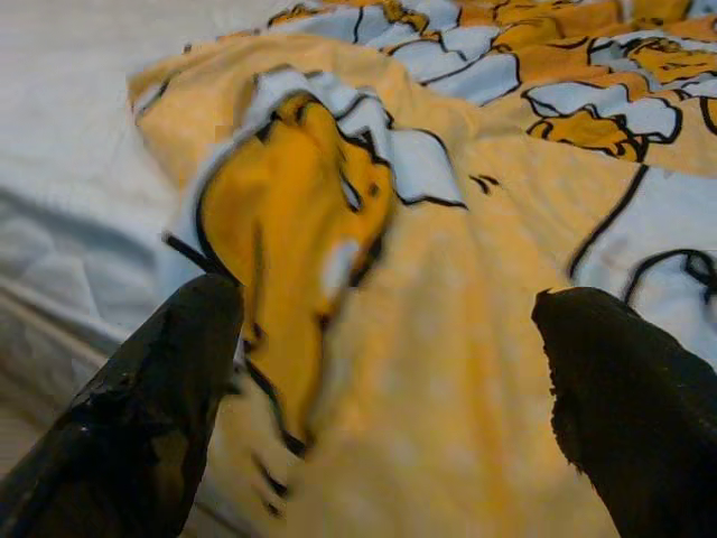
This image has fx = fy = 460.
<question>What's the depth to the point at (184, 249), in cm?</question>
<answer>23.0 cm</answer>
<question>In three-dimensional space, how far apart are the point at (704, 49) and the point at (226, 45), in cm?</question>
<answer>55.7 cm</answer>
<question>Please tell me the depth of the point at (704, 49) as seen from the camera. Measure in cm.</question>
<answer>54.5 cm</answer>
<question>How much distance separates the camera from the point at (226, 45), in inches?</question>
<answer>15.8 in</answer>
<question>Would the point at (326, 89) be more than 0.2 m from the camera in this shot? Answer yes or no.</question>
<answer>Yes</answer>
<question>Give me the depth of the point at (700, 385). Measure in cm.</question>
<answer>6.3 cm</answer>
